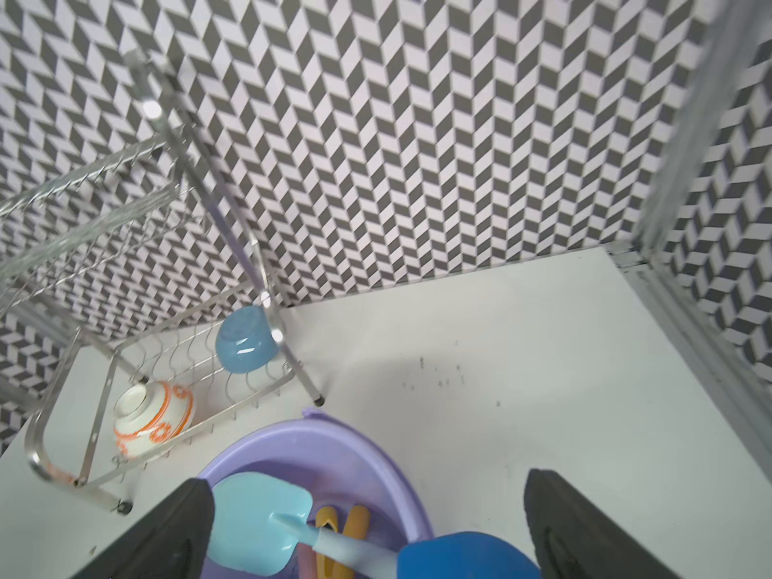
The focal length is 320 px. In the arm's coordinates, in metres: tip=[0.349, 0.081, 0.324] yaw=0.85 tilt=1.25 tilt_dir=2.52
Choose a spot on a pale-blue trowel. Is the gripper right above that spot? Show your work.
Pale-blue trowel: pixel (255, 525)
Going straight down, the gripper lands at: (412, 562)
Error right in the picture ≈ -0.144 m
Error up in the picture ≈ 0.036 m
Picture right, in the arm's axes = (cos(yaw), sin(yaw)) = (cos(0.85), sin(0.85)) = (0.660, 0.751)
Picture up, in the arm's axes = (-sin(yaw), cos(yaw)) = (-0.751, 0.660)
Move = error right × picture right + error up × picture up = -0.144 × (0.660, 0.751) + 0.036 × (-0.751, 0.660) = (-0.122, -0.084) m
Goal = tip + move = (0.349, 0.081) + (-0.122, -0.084) = (0.227, -0.003) m
Distance to move = √((-0.122)² + (-0.084)²) = 0.148 m
Lined up (within 0.02 m)? 0.148 ≥ 0.02, so no
